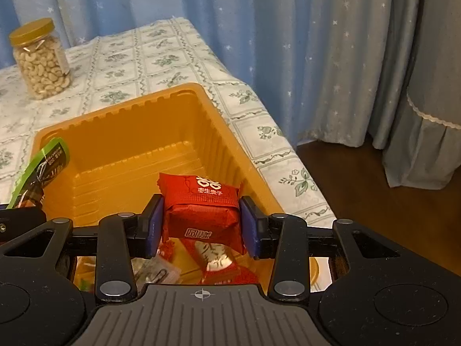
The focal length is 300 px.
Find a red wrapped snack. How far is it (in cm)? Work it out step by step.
Location: (201, 206)
Edges: (197, 241), (206, 178)
Apparent size = √((206 − 197)² + (241 − 178)²) = 64 px
Real size ≈ 2.9 cm
Depth = focal length × real size / apparent size = 300 × 2.9 / 64 = 13.6 cm
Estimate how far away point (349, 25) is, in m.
0.984
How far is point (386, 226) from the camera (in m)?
0.975
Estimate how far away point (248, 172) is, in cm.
23.1
